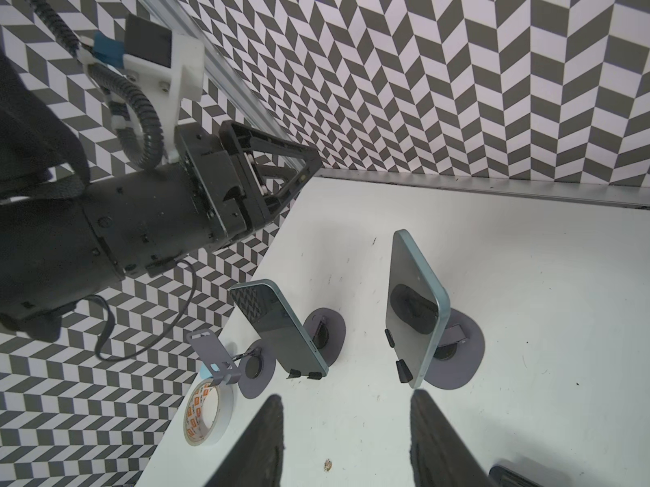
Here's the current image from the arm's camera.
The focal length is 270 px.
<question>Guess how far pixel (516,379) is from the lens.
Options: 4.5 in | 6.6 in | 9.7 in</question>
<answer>9.7 in</answer>
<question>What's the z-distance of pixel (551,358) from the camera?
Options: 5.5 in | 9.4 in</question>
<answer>9.4 in</answer>
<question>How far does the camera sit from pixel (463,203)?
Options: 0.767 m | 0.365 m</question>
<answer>0.365 m</answer>
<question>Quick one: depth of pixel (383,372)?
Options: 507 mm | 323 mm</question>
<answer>323 mm</answer>
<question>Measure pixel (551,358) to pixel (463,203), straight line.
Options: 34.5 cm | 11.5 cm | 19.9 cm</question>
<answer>19.9 cm</answer>
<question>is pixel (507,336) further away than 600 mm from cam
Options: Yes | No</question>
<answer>No</answer>
